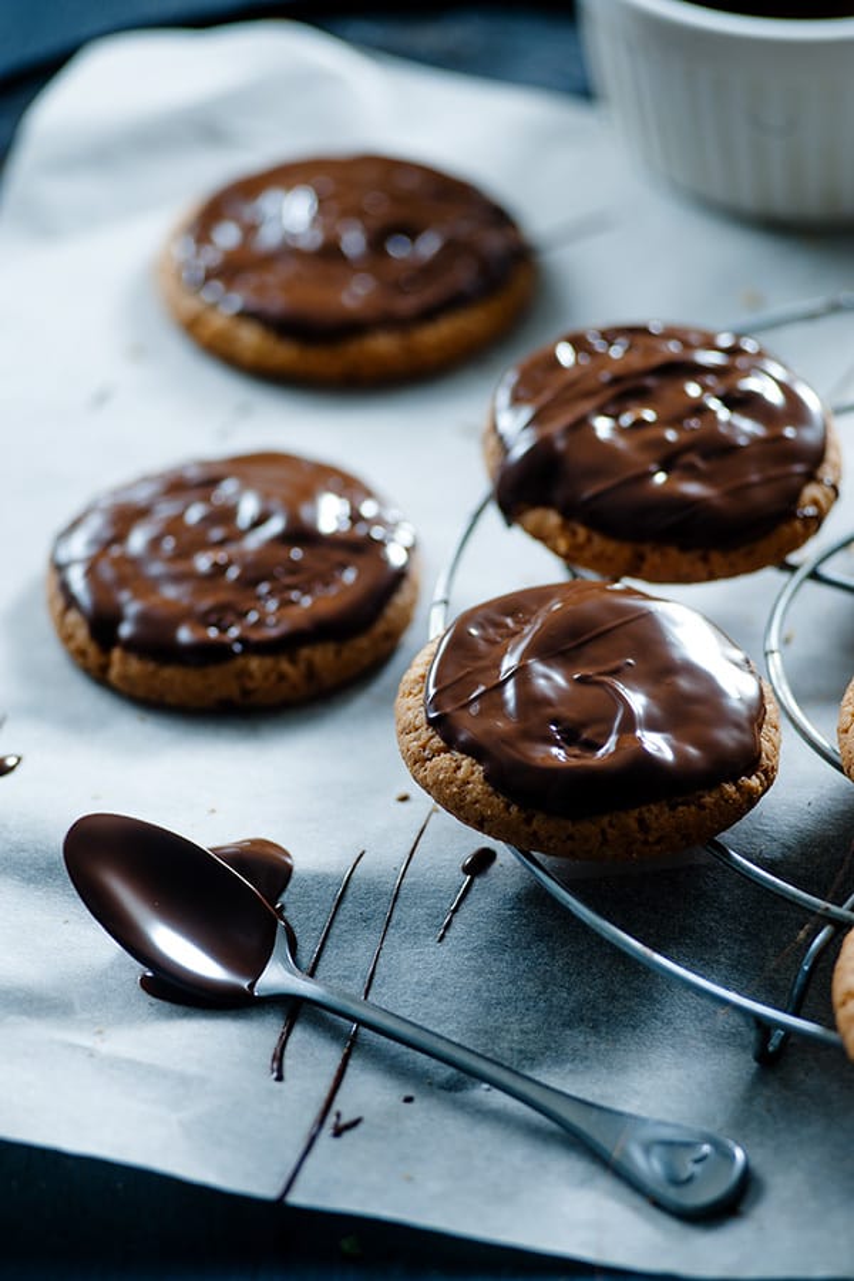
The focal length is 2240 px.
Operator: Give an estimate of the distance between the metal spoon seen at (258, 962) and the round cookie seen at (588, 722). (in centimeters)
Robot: ~6.8 cm.
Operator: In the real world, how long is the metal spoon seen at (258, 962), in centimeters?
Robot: ~12.6 cm.
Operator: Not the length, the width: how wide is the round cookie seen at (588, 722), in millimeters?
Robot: ~63 mm.
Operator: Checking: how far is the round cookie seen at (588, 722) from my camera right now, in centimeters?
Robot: ~36.5 cm.
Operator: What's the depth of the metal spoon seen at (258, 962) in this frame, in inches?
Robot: ~14.6 in.
